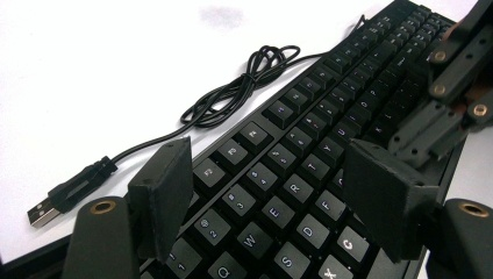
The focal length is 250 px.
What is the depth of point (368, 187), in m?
0.081
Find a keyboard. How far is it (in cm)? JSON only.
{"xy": [271, 227], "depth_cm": 12.8}
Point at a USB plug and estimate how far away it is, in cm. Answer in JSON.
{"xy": [68, 194], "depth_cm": 13.1}
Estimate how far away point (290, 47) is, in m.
0.237
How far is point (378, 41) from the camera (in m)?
0.253
